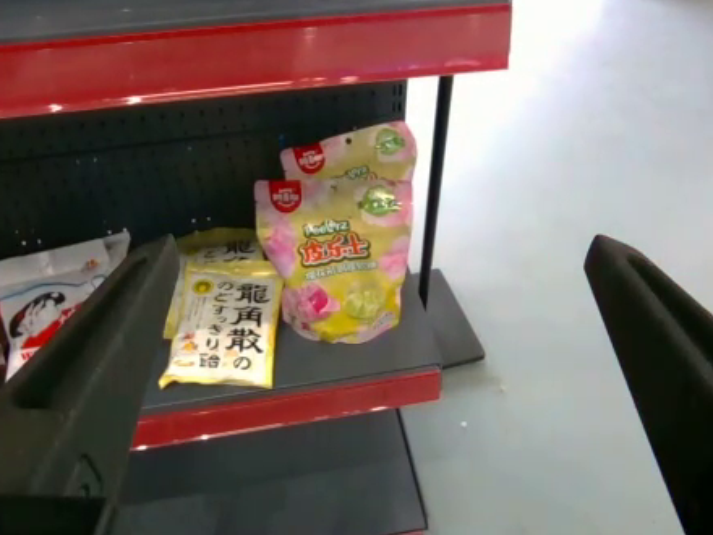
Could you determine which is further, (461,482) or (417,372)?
(461,482)

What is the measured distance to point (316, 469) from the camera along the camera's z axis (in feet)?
3.164

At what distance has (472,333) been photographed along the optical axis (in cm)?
124.3

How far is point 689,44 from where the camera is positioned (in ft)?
7.280

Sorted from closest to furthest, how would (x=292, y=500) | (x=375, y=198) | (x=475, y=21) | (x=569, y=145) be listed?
1. (x=475, y=21)
2. (x=375, y=198)
3. (x=292, y=500)
4. (x=569, y=145)

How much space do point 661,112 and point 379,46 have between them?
1935mm

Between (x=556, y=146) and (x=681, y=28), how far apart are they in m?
1.100

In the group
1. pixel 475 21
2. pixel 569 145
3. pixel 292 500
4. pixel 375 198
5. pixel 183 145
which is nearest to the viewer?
pixel 475 21

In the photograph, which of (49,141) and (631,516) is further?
(631,516)

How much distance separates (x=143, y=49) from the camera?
31.0 centimetres

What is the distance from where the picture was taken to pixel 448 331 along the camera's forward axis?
49.27 inches

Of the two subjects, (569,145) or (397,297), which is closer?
(397,297)

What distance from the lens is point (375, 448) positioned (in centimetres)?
99.3

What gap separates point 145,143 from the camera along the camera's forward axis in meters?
0.687

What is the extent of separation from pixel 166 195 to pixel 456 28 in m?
0.530

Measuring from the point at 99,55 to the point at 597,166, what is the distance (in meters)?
1.673

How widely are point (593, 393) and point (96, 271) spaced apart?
1007mm

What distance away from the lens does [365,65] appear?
33.8 centimetres

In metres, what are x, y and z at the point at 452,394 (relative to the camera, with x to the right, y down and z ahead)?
(0.206, 0.274, 1.151)

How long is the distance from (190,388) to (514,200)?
122.4 centimetres

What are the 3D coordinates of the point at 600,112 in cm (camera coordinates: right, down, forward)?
(85.1, -54.1, 189.5)

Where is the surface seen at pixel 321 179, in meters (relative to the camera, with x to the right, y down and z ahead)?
(-0.038, -0.096, 0.582)

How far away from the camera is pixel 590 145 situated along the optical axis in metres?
1.776
